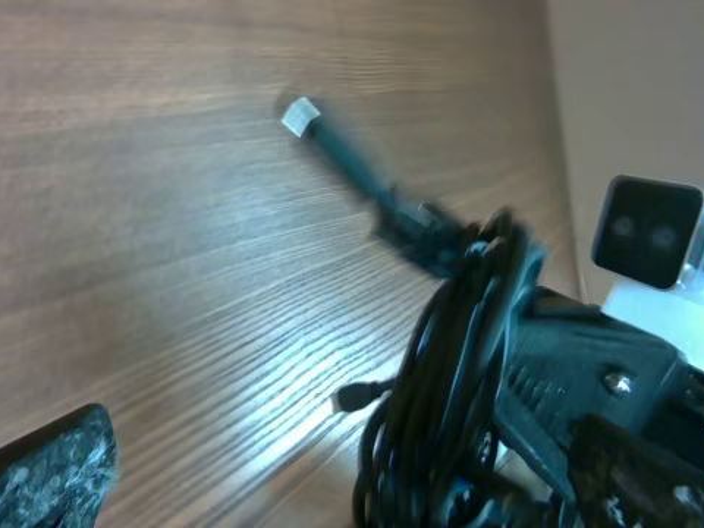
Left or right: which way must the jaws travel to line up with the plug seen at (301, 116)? left
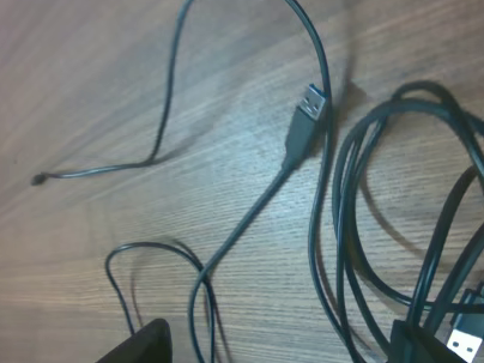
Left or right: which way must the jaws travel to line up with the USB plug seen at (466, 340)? right
